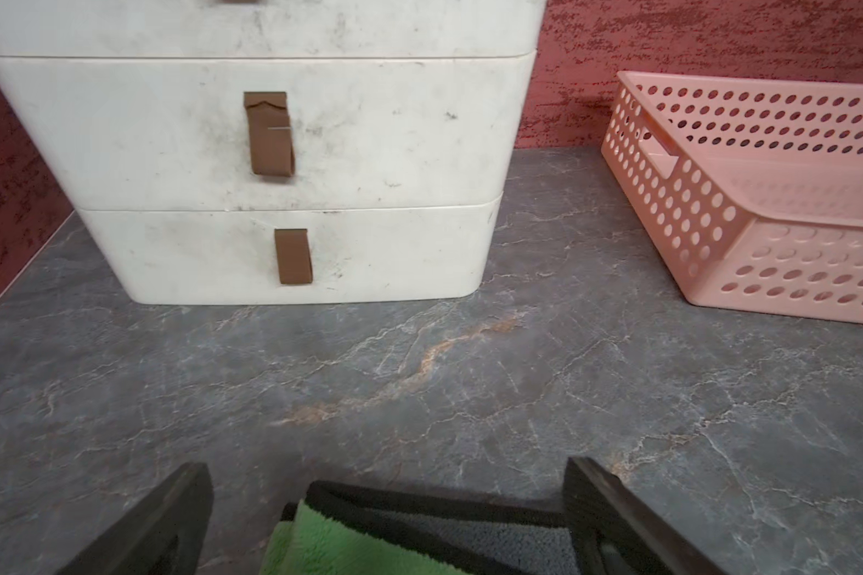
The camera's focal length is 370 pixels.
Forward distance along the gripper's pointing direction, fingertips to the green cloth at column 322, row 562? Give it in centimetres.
1.2 cm or so.
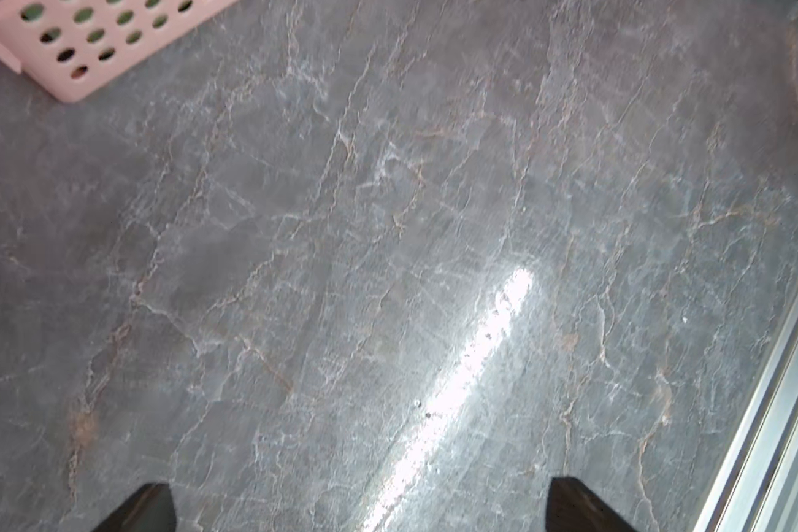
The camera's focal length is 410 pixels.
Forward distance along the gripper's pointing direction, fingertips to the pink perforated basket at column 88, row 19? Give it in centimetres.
13.3 cm or so.
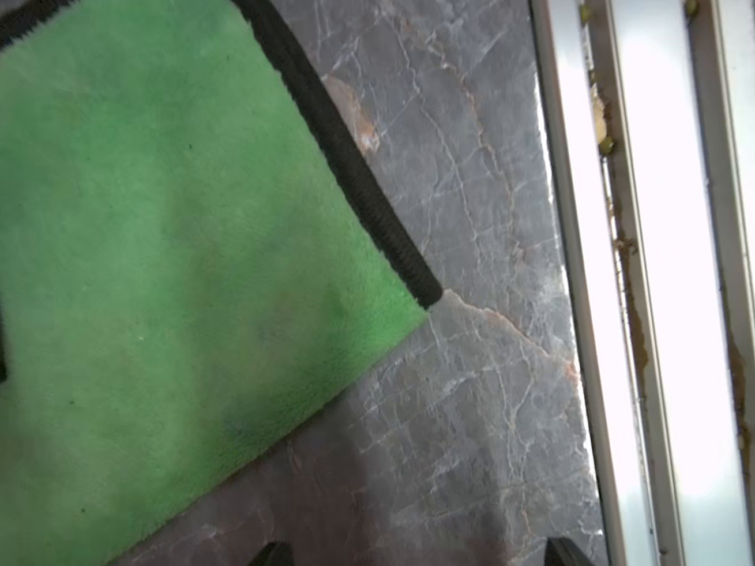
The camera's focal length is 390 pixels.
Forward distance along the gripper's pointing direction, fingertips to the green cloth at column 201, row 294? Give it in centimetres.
6.3 cm or so.
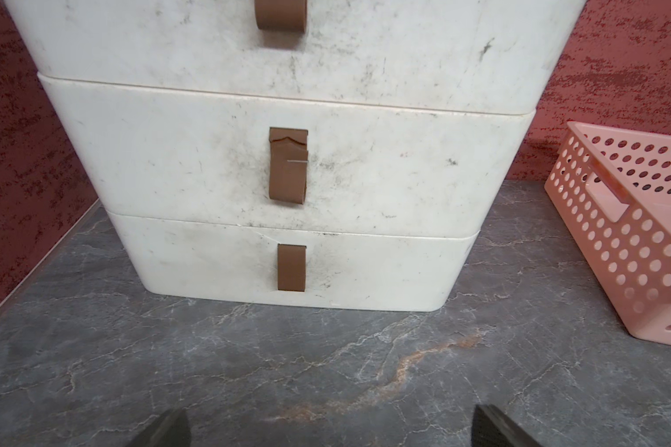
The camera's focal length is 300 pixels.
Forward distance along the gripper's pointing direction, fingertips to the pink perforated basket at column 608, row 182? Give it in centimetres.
21.9 cm or so.
